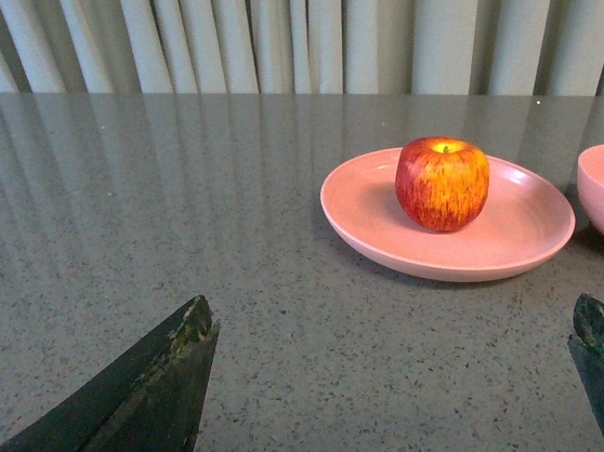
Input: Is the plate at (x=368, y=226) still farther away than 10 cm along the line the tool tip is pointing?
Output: yes
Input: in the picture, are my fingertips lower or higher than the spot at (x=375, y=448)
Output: higher
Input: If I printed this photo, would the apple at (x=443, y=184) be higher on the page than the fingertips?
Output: yes
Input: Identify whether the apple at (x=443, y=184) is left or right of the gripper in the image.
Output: right
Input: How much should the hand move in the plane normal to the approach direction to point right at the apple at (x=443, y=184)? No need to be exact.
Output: right 0.06 m and down 0.07 m
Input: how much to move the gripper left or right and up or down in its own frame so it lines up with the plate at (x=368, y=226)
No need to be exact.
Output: right 0.01 m and down 0.11 m
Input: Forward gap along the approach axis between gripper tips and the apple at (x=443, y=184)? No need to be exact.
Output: ~0.19 m
